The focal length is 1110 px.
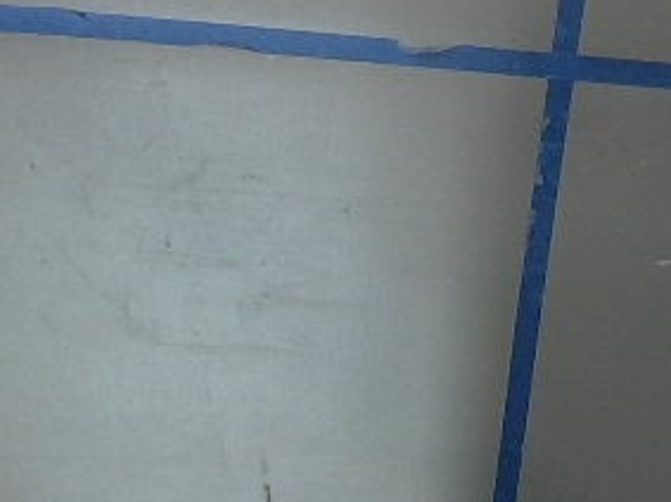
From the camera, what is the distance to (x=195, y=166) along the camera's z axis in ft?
1.47

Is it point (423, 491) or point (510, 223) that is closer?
point (510, 223)

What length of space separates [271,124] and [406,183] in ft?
0.19

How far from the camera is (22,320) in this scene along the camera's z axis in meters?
0.47

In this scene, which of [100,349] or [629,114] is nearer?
[629,114]

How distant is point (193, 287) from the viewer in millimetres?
460

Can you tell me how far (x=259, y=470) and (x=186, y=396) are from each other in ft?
0.15

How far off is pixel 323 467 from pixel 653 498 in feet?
0.46

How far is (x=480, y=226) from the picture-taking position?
1.458 feet

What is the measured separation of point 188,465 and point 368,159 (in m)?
0.15

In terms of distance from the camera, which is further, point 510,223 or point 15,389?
point 15,389

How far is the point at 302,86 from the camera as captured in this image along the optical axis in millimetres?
437

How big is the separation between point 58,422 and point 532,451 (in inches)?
8.01

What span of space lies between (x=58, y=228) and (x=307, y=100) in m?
0.12

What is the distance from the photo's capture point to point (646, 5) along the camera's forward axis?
42.0 cm

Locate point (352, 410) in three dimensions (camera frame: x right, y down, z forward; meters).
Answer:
(0.007, 0.068, 0.468)

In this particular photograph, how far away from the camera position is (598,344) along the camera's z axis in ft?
1.48

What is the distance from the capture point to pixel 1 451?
19.09 inches

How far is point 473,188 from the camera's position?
0.44 m

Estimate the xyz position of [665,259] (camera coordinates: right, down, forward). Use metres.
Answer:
(0.132, 0.003, 0.442)

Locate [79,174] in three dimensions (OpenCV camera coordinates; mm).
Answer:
(-104, -31, 453)
